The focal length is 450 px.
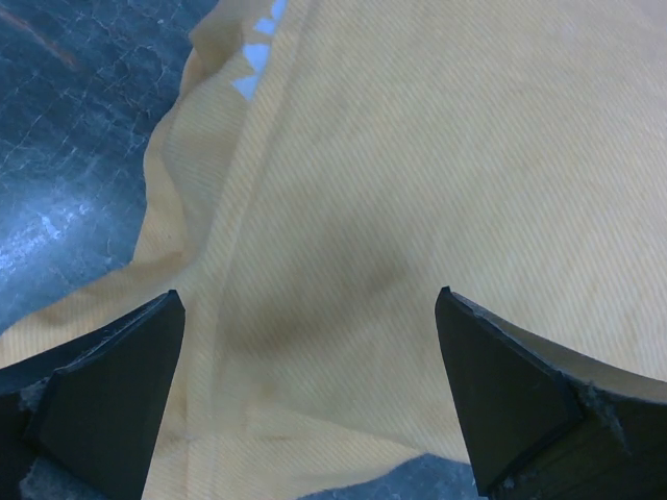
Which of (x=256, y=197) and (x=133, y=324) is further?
(x=256, y=197)

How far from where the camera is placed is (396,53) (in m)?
0.182

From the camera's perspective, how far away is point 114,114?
0.281 metres

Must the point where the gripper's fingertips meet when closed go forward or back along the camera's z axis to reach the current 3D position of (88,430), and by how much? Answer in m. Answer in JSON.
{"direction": "back", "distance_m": 0.064}

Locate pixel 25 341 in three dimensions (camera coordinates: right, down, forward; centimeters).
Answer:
(-14.3, 4.2, 20.2)

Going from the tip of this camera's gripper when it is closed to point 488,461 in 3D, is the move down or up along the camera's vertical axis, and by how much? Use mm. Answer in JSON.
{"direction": "down", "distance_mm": 34}

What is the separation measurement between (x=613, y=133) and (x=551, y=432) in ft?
0.487

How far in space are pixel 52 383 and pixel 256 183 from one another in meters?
0.108

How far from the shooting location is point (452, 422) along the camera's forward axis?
17.5cm

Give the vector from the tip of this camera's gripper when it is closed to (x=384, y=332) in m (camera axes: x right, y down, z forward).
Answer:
(0.027, 0.014, 0.022)

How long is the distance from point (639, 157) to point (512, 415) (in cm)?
14.2

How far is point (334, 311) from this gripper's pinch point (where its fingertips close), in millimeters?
22

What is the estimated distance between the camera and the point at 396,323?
0.171 m

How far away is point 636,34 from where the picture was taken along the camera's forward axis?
19.6cm

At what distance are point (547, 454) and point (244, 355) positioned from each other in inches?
4.53

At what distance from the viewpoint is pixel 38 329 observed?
8.10 inches

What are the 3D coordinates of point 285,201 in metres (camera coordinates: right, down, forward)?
(-0.018, -0.018, 0.168)

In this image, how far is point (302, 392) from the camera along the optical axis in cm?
17.4

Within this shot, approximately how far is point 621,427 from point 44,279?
287 millimetres

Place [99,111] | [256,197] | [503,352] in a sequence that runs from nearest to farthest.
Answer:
[503,352] → [256,197] → [99,111]

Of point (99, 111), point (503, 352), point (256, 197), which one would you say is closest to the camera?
point (503, 352)

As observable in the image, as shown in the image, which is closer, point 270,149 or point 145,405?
point 145,405

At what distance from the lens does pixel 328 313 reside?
0.554ft

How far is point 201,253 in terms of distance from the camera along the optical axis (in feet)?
0.558

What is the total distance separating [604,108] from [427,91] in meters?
0.072

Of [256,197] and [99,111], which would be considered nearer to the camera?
[256,197]

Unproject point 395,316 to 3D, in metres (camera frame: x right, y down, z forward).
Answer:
(0.023, 0.025, 0.171)
